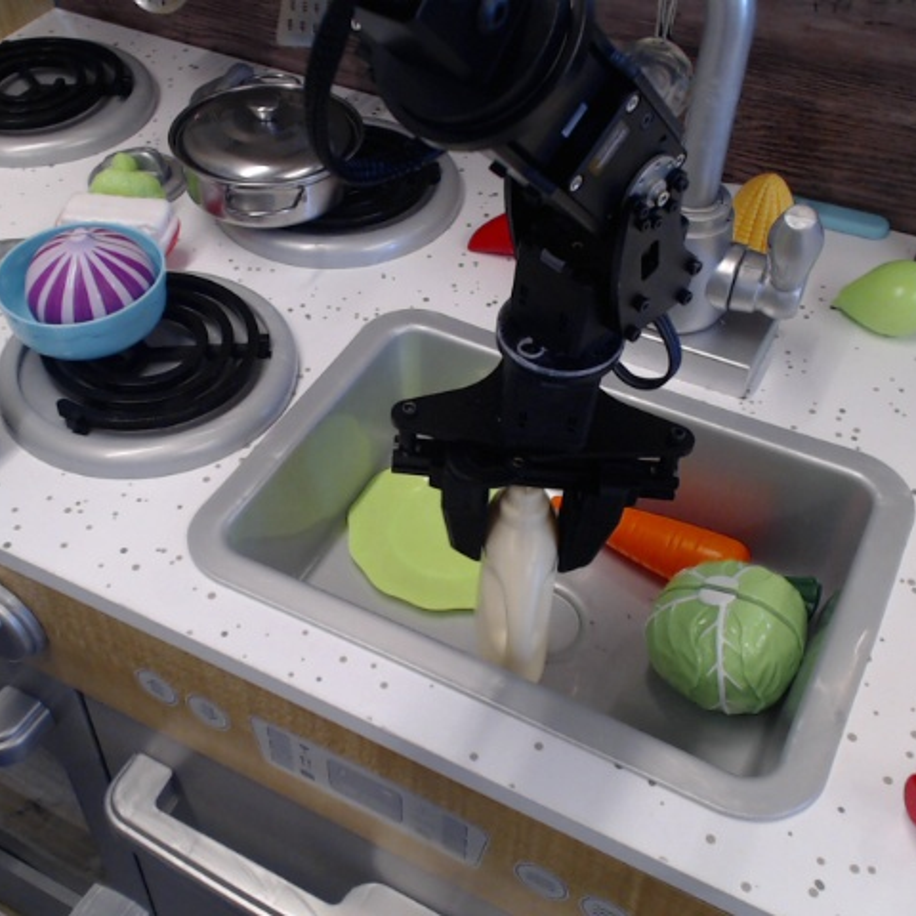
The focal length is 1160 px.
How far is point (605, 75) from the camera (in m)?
0.272
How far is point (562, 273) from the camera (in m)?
0.335
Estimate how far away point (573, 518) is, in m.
0.436
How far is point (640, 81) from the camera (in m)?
0.273
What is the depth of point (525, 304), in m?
0.355
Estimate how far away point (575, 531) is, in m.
0.429
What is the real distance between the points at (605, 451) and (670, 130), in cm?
12.6
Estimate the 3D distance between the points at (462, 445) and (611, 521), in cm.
6.1
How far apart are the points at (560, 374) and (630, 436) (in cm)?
5.6
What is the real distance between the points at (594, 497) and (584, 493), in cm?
0.5
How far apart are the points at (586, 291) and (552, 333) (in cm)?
2.4
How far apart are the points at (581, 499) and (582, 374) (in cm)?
8.0
